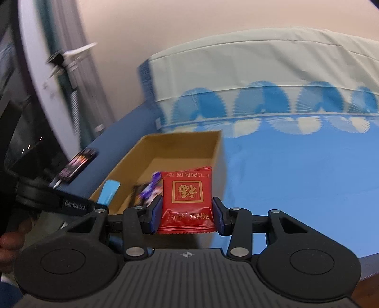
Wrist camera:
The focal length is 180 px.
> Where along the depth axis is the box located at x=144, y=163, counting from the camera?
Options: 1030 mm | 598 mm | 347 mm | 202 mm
598 mm
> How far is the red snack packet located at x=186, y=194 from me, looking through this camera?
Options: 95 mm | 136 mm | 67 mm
136 mm
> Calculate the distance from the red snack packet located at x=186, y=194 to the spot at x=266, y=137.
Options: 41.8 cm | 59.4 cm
59.4 cm
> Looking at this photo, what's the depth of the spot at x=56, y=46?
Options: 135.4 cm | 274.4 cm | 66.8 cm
66.8 cm
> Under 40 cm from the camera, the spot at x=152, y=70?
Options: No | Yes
No
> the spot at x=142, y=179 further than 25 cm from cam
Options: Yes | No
Yes
